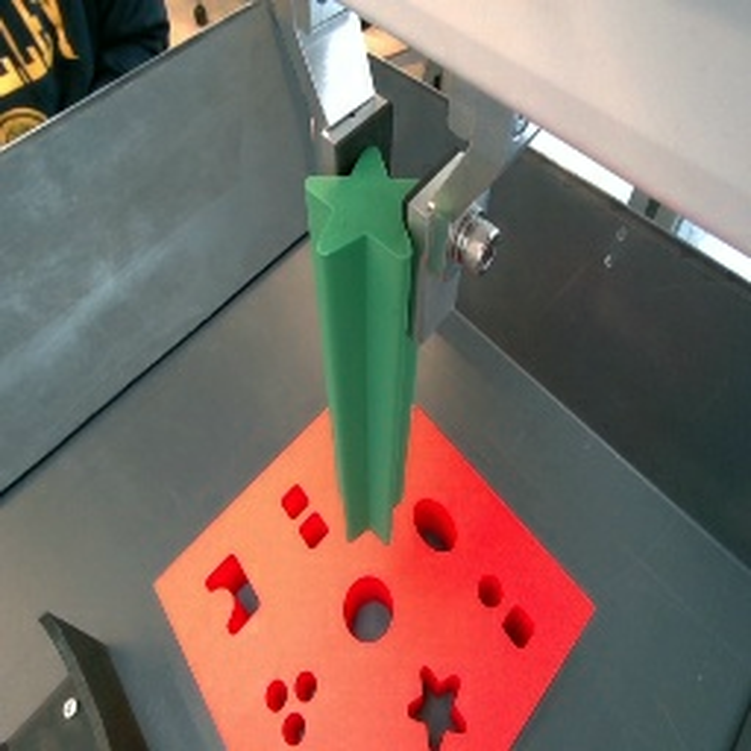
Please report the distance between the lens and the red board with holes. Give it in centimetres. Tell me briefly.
Its depth is about 31.6 cm.
